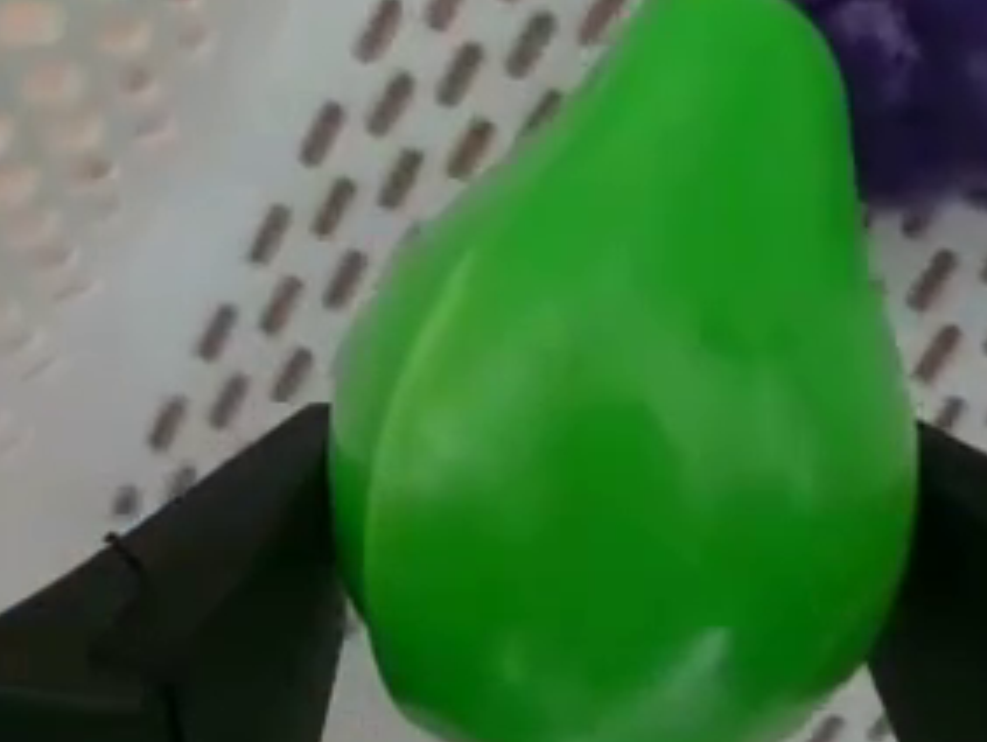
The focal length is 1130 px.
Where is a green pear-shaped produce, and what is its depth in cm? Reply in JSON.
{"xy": [621, 463], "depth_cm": 7.3}
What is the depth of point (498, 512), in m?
0.074
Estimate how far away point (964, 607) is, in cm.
7.9
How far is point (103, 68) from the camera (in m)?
0.110
